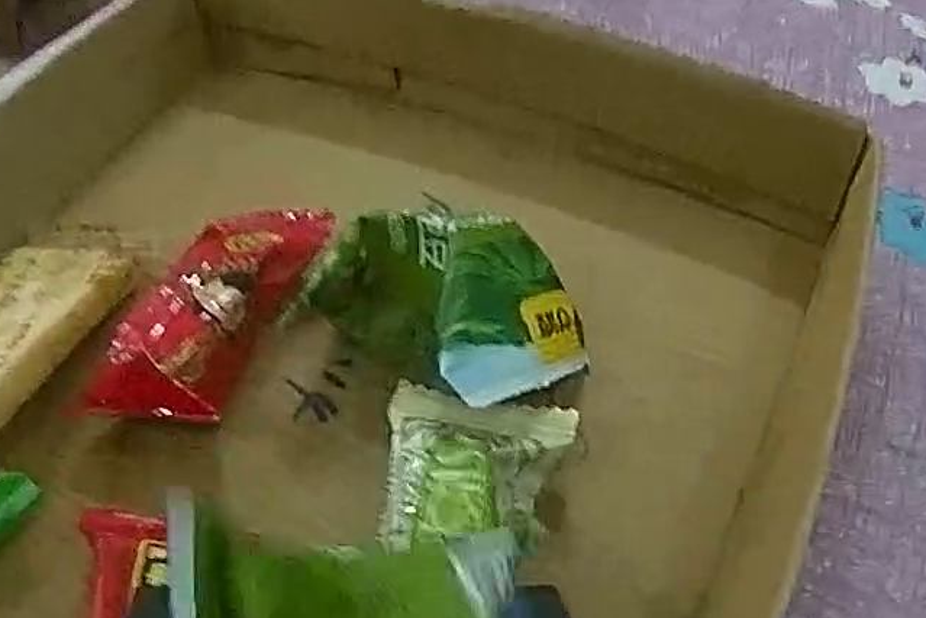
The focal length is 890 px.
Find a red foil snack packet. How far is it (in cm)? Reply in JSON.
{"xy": [178, 347], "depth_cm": 17.5}
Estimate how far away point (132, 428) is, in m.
0.187
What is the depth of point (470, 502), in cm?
14.4
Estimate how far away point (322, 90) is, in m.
0.251
